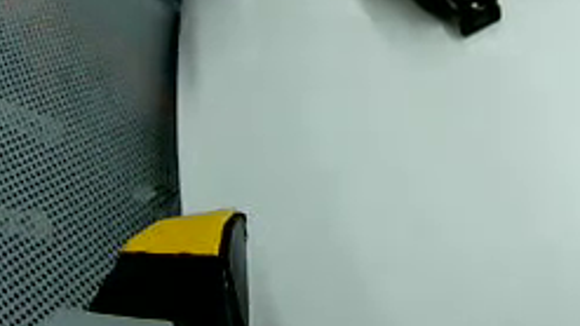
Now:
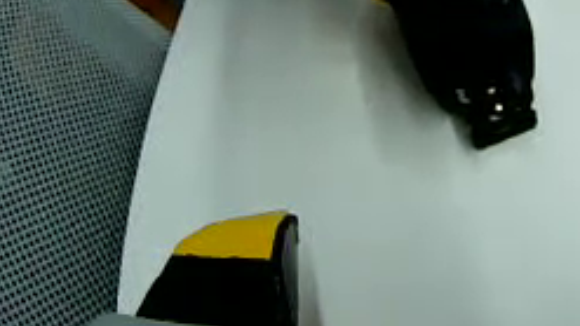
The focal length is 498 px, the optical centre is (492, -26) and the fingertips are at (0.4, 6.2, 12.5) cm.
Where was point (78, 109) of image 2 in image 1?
[110, 71]
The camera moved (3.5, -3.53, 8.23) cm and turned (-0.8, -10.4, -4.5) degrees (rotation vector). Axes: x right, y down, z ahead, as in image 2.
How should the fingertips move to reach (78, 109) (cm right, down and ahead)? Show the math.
In image 1: (110, 71)
Lens distortion: too large to triangulate
Depth by eye ≈ 19.4 cm
Right of the camera ≈ -22.6 cm
Down from the camera ≈ 7.4 cm
Offset = (right, down, depth) − fingertips = (-22.6, 7.4, 19.4) − (0.4, 6.2, 12.5) = (-23.0, 1.2, 6.9) cm
Would the fingertips close on that exact spot? no
